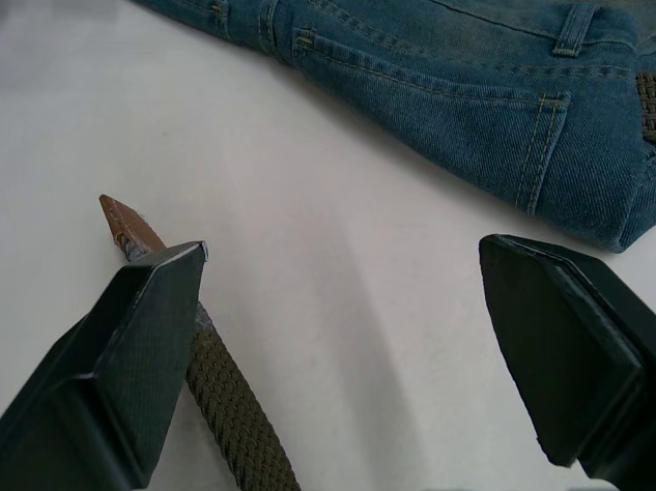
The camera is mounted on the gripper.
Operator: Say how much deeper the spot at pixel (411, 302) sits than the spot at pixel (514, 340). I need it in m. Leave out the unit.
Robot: 0.095
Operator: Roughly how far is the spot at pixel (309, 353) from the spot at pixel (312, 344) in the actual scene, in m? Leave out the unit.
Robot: 0.004
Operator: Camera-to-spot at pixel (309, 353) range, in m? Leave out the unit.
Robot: 0.164
